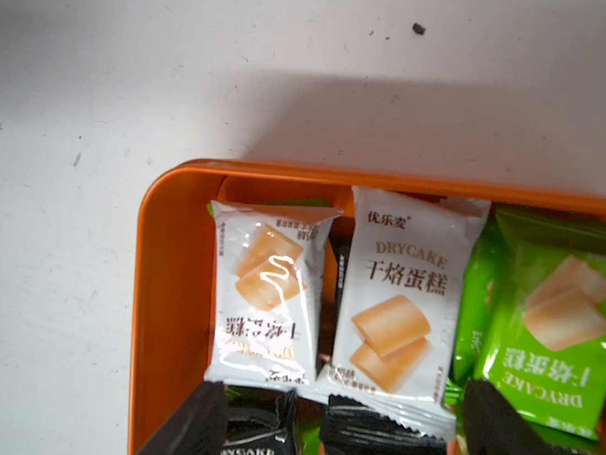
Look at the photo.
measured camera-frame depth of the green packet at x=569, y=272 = 128 mm.
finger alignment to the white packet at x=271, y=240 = 27 mm to the left, 9 mm up.
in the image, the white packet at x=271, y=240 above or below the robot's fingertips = Above.
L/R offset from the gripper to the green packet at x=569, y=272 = 78 mm to the right.
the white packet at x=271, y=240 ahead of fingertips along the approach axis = 54 mm.
